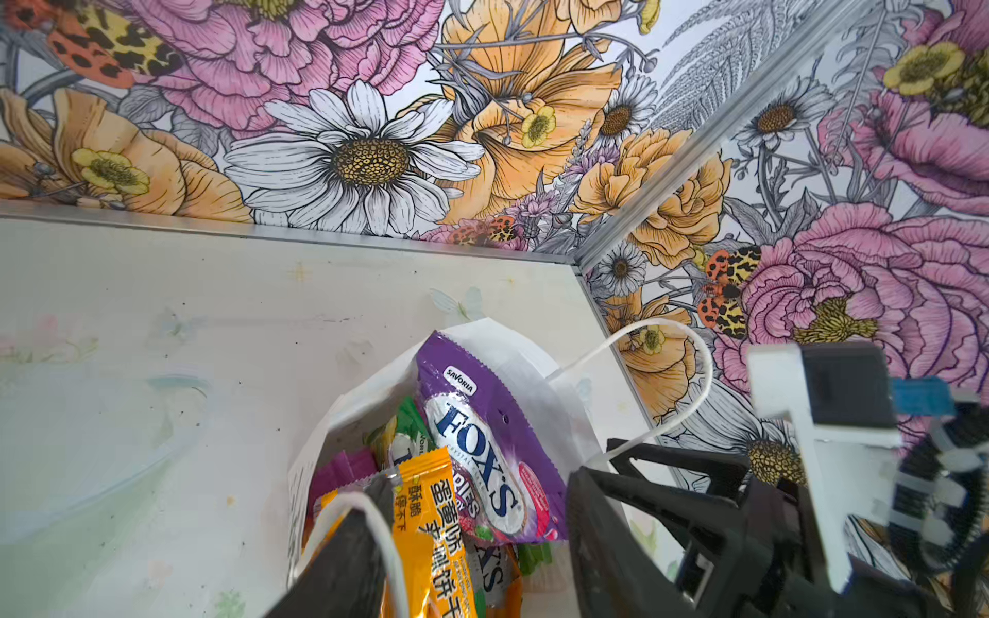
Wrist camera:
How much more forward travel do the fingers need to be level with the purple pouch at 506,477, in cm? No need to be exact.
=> 8 cm
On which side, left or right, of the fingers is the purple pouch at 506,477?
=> Right
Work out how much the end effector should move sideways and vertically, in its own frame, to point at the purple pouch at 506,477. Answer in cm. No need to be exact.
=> Right: 1 cm, down: 10 cm
